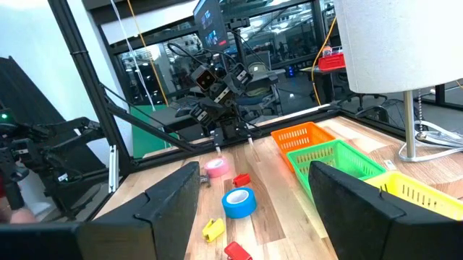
The separation between the fingertips and the blue tape roll measures 353 millimetres.
The yellow slotted plastic basket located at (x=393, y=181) sits 297 millimetres from the gripper's fingertips.
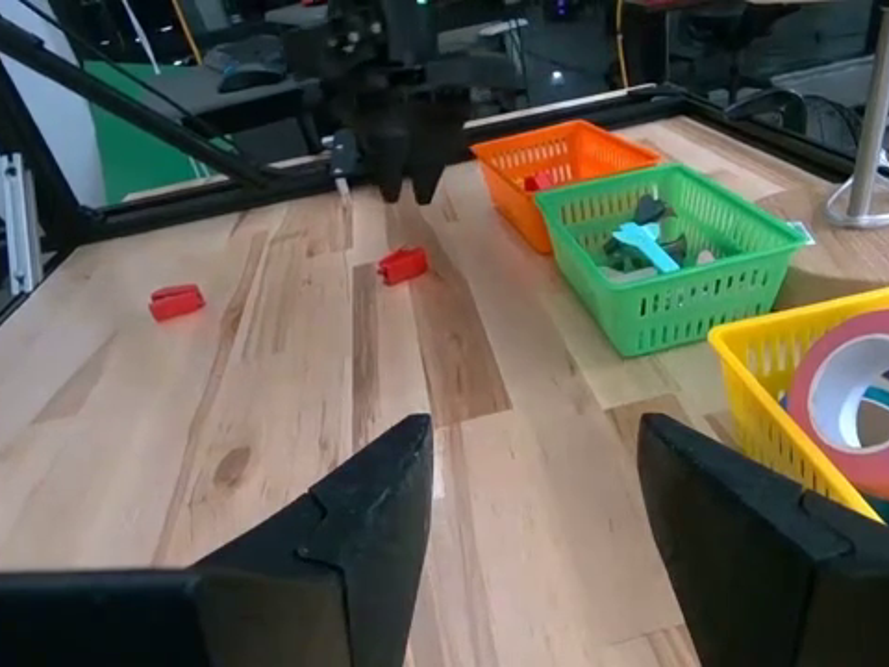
The separation between the fingertips and the green basket located at (x=658, y=312) measures 229 millimetres.
The yellow basket located at (x=762, y=343) sits 189 millimetres from the gripper's fingertips.
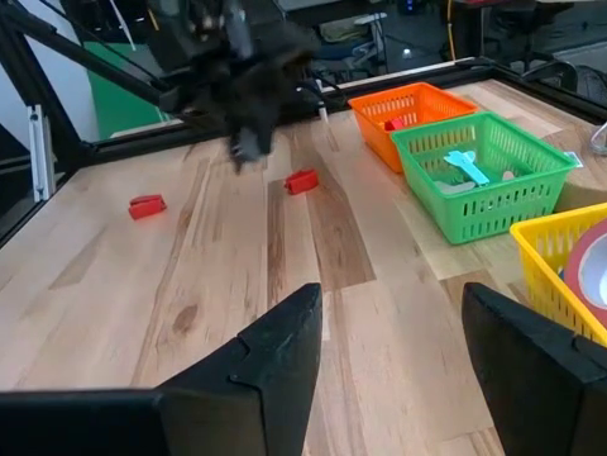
The separation between the fingertips and the yellow basket located at (x=546, y=234) measures 188 millimetres.
The green basket located at (x=476, y=213) sits 229 millimetres from the gripper's fingertips.
